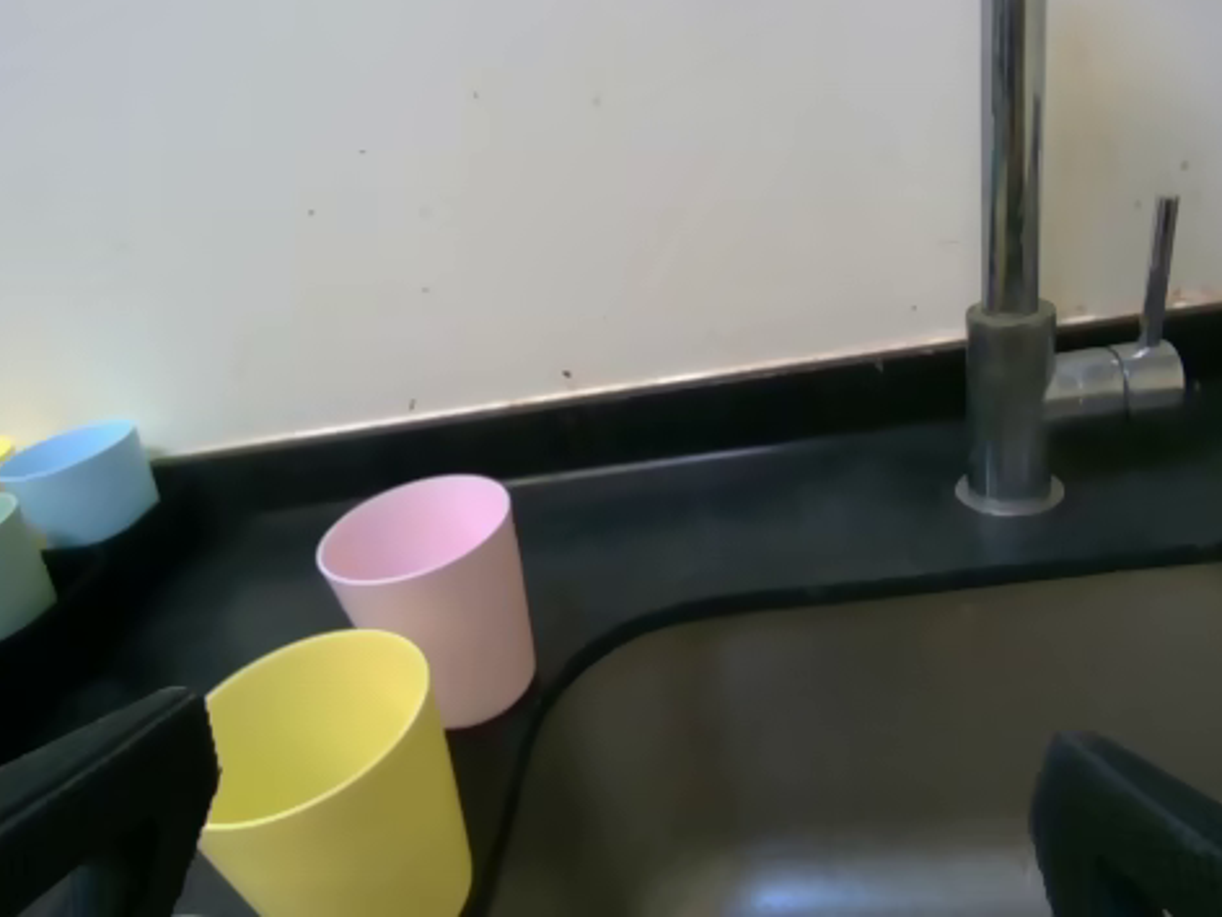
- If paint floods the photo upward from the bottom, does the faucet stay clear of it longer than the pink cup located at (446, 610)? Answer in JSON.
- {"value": "yes"}
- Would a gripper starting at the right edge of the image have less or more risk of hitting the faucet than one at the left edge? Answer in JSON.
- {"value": "more"}
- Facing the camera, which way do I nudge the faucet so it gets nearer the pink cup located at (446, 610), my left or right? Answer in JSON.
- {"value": "right"}
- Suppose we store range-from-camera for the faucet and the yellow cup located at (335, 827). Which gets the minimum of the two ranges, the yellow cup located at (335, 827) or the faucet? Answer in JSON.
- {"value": "the yellow cup"}
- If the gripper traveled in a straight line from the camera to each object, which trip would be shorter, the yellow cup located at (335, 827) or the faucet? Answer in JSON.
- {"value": "the yellow cup"}
